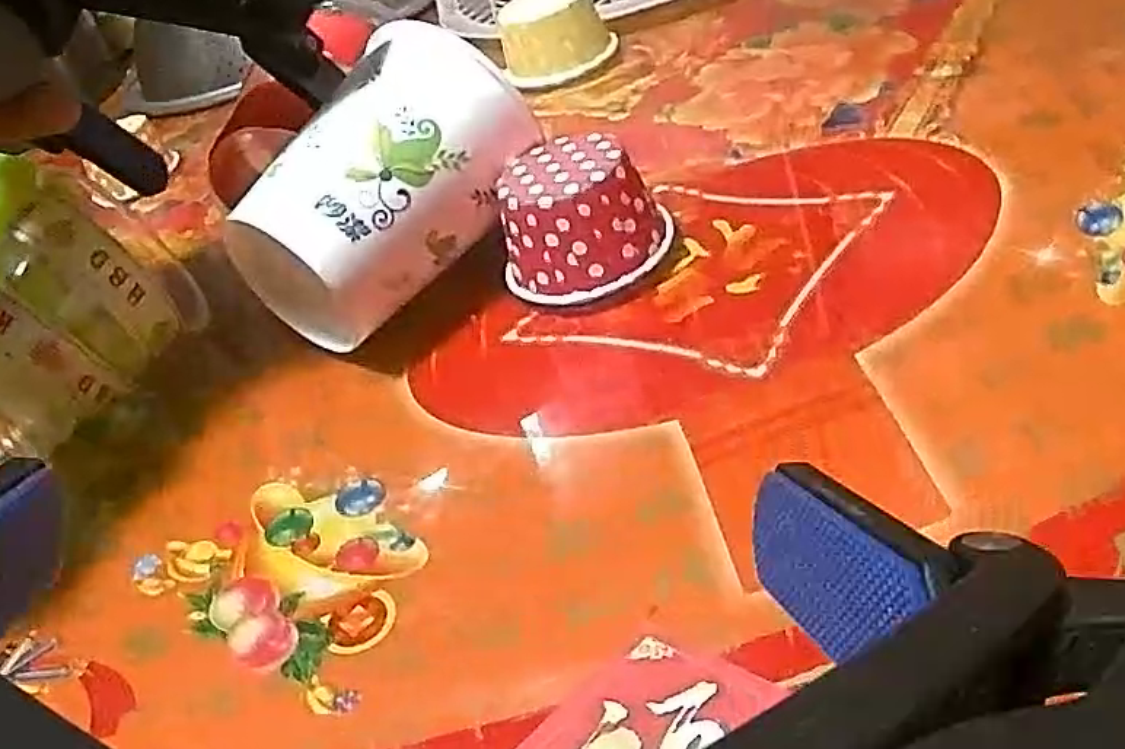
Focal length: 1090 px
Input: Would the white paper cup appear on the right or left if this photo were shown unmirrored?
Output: Left
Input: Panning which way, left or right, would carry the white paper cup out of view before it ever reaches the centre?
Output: Right
